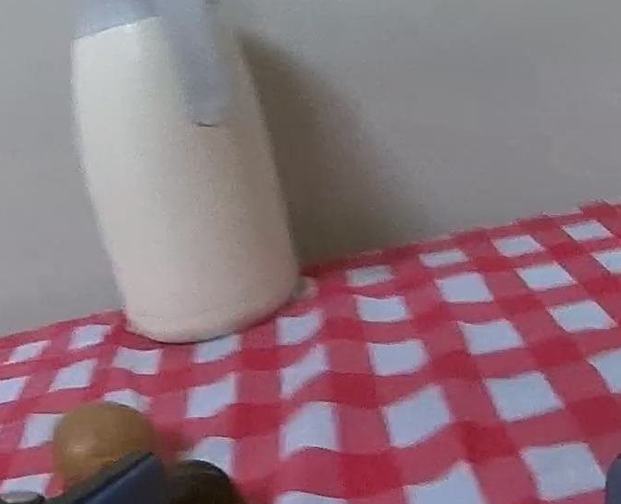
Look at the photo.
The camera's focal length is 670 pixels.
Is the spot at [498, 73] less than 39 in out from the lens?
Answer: yes
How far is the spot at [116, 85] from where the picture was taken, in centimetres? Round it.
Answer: 39 cm
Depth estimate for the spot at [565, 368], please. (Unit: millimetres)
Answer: 316 mm
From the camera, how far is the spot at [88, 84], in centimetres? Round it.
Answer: 40 cm
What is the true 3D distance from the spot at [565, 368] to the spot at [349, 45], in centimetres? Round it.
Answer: 31 cm
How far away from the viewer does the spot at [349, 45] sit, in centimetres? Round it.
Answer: 51 cm
